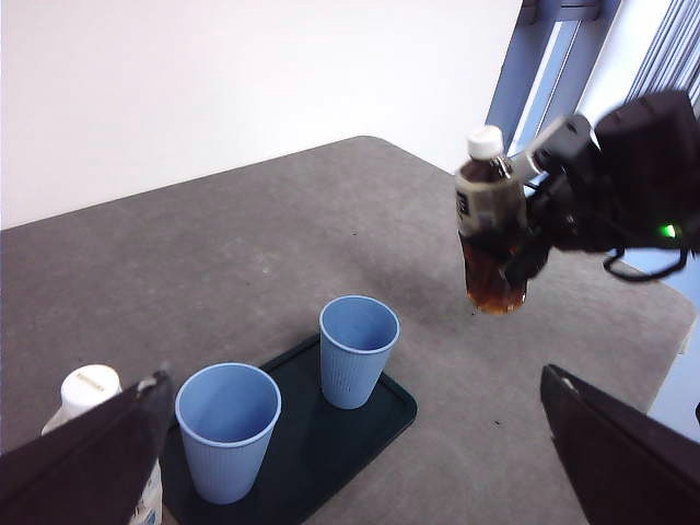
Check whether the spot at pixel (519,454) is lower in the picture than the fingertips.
yes
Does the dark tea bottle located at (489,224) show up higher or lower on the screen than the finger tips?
higher
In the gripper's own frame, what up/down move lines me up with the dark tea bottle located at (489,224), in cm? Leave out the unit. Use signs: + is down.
6
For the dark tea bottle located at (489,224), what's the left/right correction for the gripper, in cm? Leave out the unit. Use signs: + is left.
-13
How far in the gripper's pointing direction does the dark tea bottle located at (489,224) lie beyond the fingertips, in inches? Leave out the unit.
14
